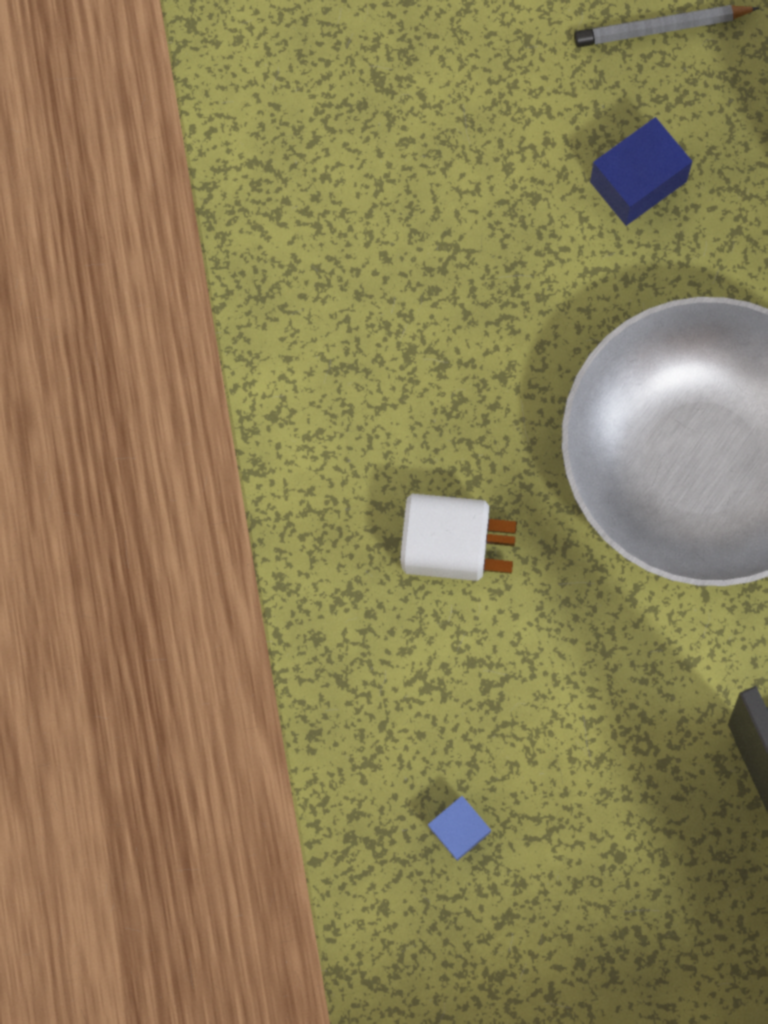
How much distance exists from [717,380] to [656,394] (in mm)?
34

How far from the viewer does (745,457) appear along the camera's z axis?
1167mm

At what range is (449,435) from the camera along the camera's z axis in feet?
3.87

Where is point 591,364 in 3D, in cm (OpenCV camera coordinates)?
(11.1, -7.9, 114.0)

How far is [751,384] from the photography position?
1171 mm

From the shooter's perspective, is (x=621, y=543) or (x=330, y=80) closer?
(x=621, y=543)

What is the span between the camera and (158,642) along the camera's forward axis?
2.03 meters

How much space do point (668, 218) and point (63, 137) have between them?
107.6cm

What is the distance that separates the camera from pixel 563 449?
3.705 ft

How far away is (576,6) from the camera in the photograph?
1.23m

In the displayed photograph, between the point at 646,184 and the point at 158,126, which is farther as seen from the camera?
the point at 158,126

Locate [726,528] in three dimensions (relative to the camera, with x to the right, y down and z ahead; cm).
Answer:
(18.6, 0.9, 115.9)

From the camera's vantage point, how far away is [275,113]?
1223 mm

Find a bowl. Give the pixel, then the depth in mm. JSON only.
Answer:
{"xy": [677, 440], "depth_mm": 1171}

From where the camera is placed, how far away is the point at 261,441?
3.883ft

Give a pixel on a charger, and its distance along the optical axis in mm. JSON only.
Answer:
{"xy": [452, 538], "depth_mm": 1125}

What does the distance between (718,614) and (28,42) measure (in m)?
1.26

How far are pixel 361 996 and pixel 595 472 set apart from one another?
30.6 centimetres
